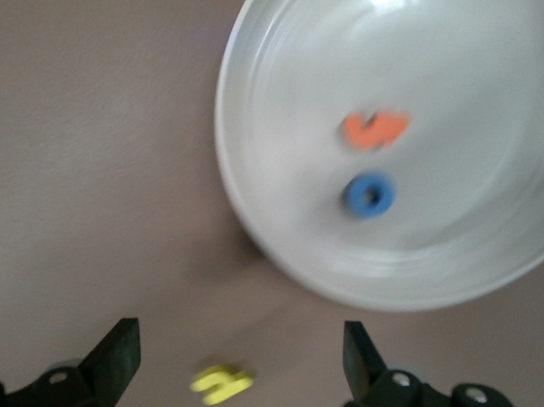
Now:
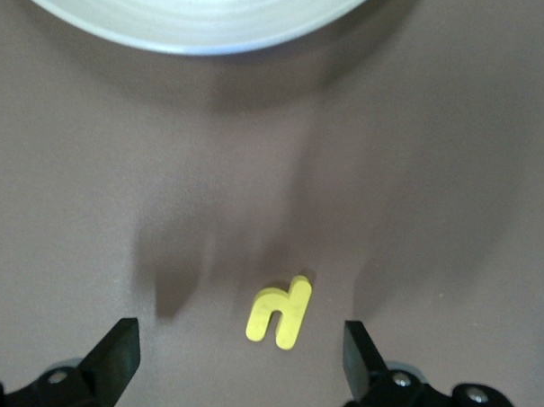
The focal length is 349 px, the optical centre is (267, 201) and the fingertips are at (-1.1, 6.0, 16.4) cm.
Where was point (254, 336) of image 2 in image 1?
[194, 388]
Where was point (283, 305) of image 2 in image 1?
[228, 382]
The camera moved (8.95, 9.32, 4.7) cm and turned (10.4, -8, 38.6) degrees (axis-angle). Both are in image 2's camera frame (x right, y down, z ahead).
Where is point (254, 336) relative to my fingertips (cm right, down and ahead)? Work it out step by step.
Match in image 1: (194, 388)
Lens distortion: small
With the camera's turn undone = (194, 388) rotated by (-10.4, 8, -38.6) degrees = (406, 466)
Shift in x = 406 - 254 = 152 px
Pixels from centre = 406 - 267 = 139 px
Depth = (focal length * move right - pixels from centre * move ahead) / shift = (349 * 8.95 - 139 * 4.7) / 152 = (3123.55 - 653.3) / 152 = 2470.25 / 152 = 16.3 cm
Right of the camera = (x - centre x) * depth / focal length = (254 - 267) * 16.3 / 349 = -0.6 cm
Down from the camera = (y - centre y) * depth / focal length = (336 - 201) * 16.3 / 349 = 6.3 cm
From the fingertips = (right, down, depth) - fingertips = (-0.6, 6.3, 16.3) - (-1.1, 6.0, 16.4) = (0.5, 0.3, -0.1) cm
If I closed now, would that point be between the fingertips? yes
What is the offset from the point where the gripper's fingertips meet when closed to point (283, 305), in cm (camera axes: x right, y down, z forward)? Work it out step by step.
Match in image 1: (228, 382)
Lens distortion: small
With the camera's turn undone = (228, 382) rotated by (-10.4, 8, -38.6) degrees = (433, 437)
Shift in x = 433 - 283 = 150 px
Pixels from centre = 433 - 267 = 166 px
Depth = (focal length * move right - pixels from centre * move ahead) / shift = (349 * 8.95 - 166 * 4.7) / 150 = (3123.55 - 780.2) / 150 = 2343.35 / 150 = 15.6 cm
Right of the camera = (x - centre x) * depth / focal length = (283 - 267) * 15.6 / 349 = 0.7 cm
Down from the camera = (y - centre y) * depth / focal length = (305 - 201) * 15.6 / 349 = 4.6 cm
From the fingertips = (right, down, depth) - fingertips = (0.7, 4.6, 15.6) - (-1.1, 6.0, 16.4) = (1.8, -1.4, -0.8) cm
If I closed now, would that point be between the fingertips? maybe
